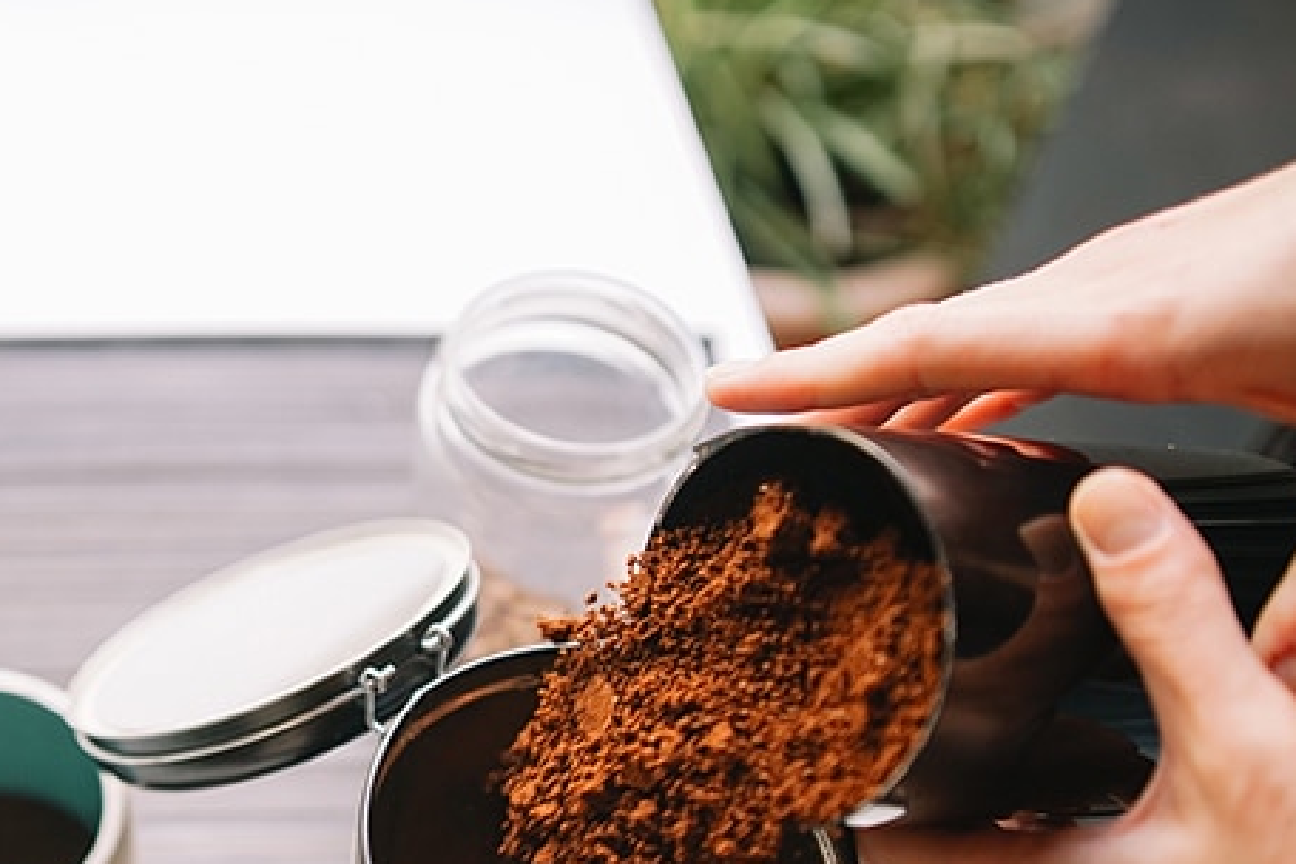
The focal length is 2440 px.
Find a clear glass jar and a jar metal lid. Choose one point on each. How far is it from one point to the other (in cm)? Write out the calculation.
Clear glass jar: pixel (555, 436), depth ≈ 74.0 cm
Jar metal lid: pixel (277, 655), depth ≈ 57.7 cm
Difference in the image plane ≈ 10.7 cm
Depth difference = 74.0 - 57.7 = 16.3 cm
Straight-line distance = sqrt(difference in the image plane^2 + depth difference^2) = sqrt(10.7^2 + 16.3^2) = 19.5 cm
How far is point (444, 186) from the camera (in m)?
0.866
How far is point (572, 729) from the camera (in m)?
0.520
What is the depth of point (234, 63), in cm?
90.5
